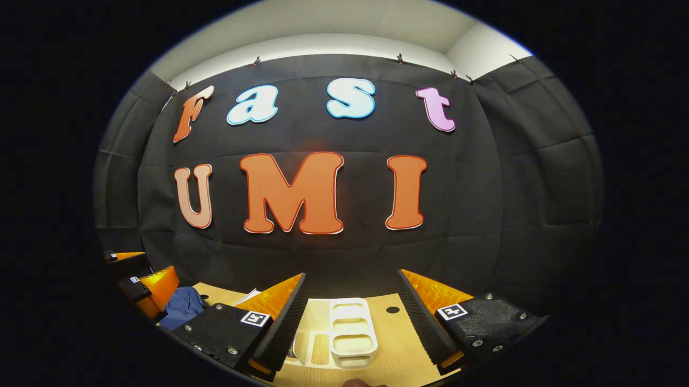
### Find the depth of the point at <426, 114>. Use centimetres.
58.8

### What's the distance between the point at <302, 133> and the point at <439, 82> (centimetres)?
72.9

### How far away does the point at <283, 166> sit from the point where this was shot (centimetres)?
53.5

